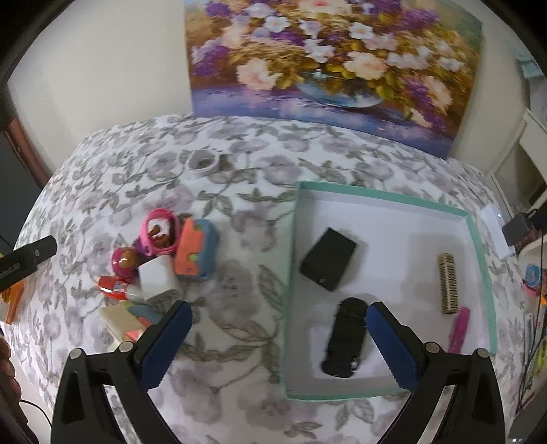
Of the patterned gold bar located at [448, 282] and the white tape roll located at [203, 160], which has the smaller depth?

patterned gold bar

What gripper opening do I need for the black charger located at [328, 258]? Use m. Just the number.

0.040

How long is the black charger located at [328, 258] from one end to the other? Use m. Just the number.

0.056

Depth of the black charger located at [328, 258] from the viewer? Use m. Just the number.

0.197

